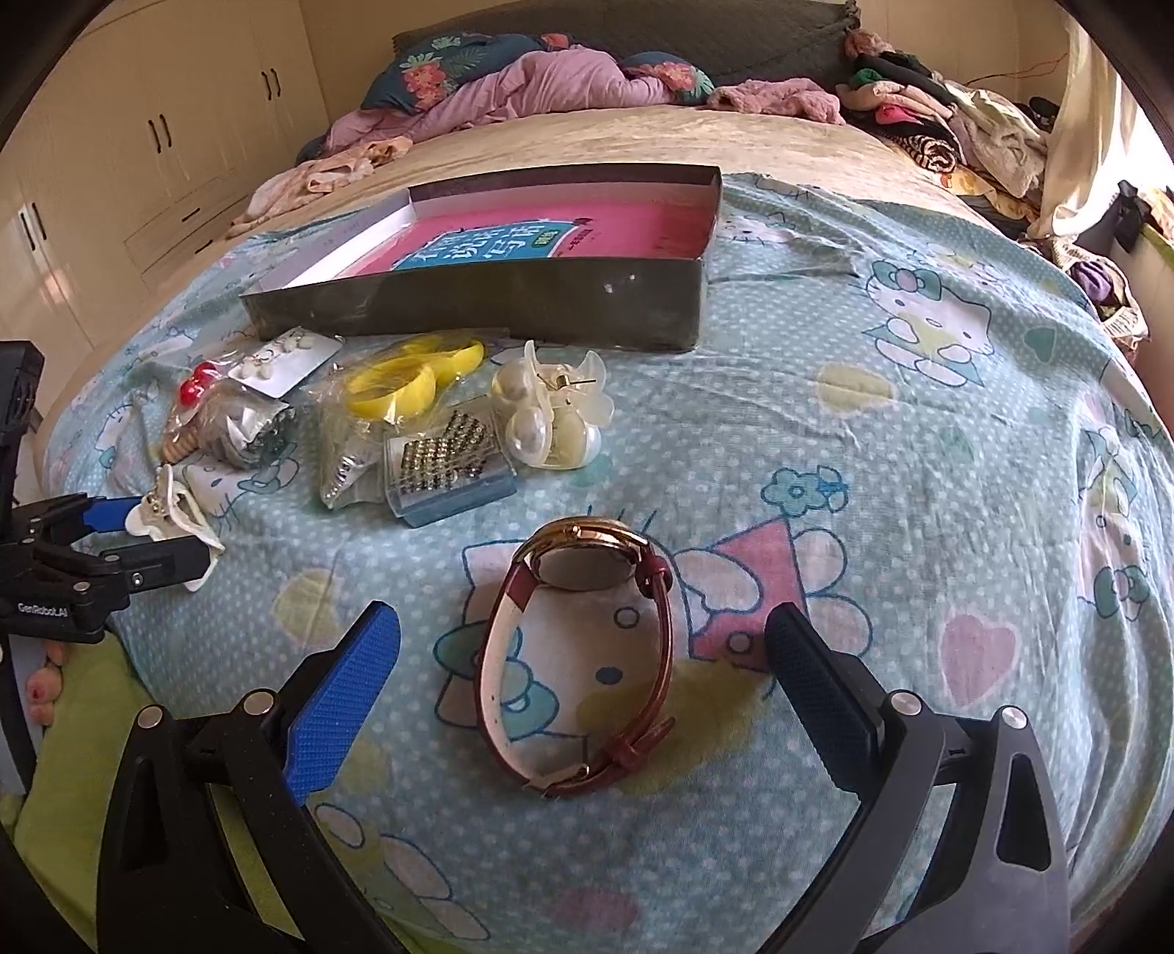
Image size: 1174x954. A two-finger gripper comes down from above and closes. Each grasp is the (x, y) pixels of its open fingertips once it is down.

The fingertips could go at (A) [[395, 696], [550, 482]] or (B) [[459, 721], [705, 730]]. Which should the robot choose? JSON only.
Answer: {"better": "B", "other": "misses"}

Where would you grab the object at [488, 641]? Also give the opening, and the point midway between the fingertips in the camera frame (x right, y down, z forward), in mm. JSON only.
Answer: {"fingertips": [[455, 655], [716, 660]], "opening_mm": 71, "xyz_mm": [-1, 47, 110]}

